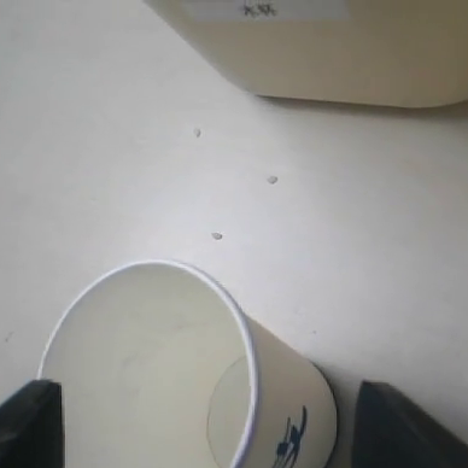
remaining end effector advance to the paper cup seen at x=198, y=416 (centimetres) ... 10.3
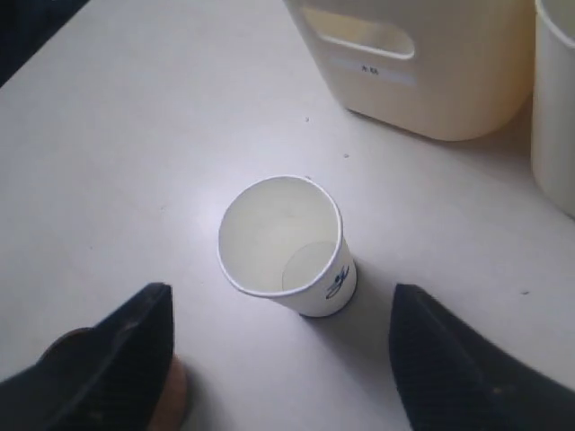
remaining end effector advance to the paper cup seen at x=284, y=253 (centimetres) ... 18.2
